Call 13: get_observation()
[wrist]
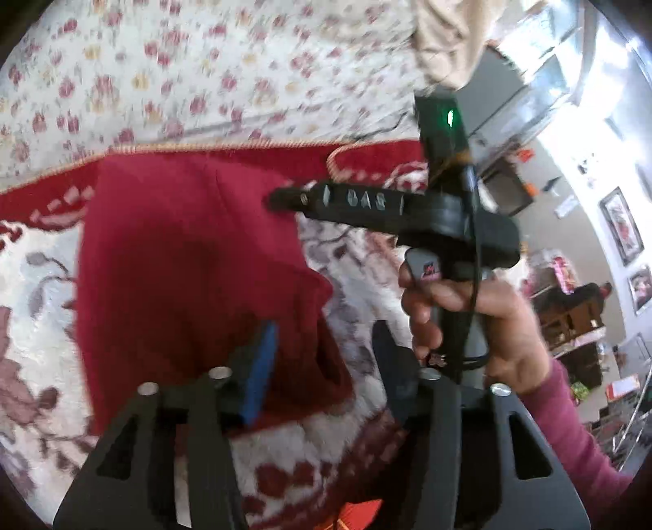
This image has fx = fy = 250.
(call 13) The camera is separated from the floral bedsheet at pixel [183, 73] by 23 centimetres.
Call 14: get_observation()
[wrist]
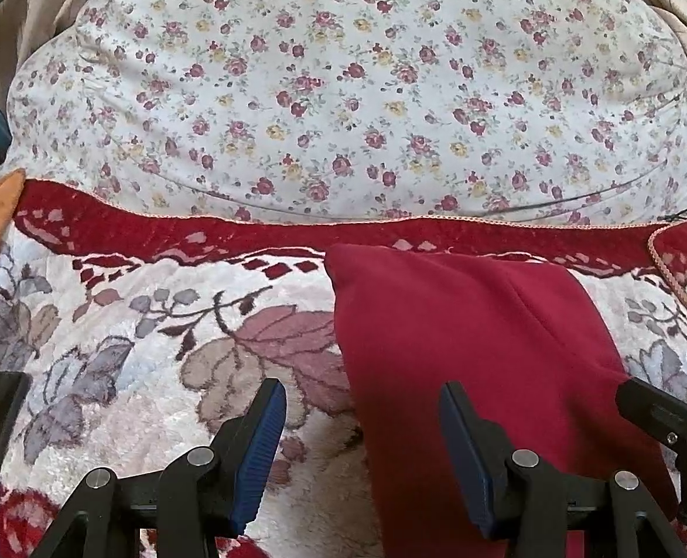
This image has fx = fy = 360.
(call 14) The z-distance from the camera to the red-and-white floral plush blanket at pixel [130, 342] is 28 centimetres.
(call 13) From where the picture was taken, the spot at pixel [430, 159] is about 14 centimetres away.
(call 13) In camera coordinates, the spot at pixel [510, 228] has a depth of 11 centimetres.
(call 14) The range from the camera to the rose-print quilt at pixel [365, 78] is 46 centimetres.
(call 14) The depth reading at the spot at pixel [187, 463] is 7 centimetres.
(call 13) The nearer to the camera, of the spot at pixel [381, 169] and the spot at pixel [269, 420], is the spot at pixel [269, 420].
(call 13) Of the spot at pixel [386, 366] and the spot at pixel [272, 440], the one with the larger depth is the spot at pixel [272, 440].
